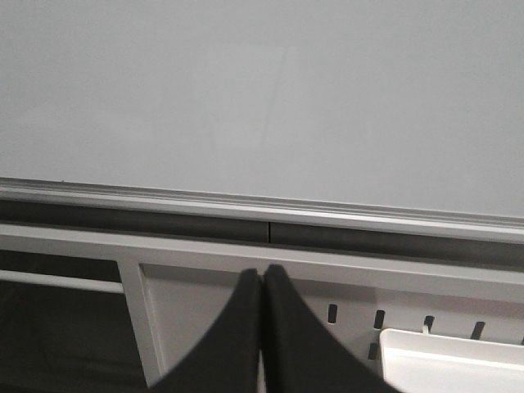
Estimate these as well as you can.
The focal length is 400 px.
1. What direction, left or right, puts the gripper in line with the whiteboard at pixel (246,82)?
Left.
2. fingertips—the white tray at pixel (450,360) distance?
Approx. 0.310 m.
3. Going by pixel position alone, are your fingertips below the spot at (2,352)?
No.
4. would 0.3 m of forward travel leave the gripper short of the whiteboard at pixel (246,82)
No.
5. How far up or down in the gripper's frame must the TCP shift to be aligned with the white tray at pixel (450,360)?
Down: 0.195 m.
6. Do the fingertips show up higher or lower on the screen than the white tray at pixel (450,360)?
Higher.
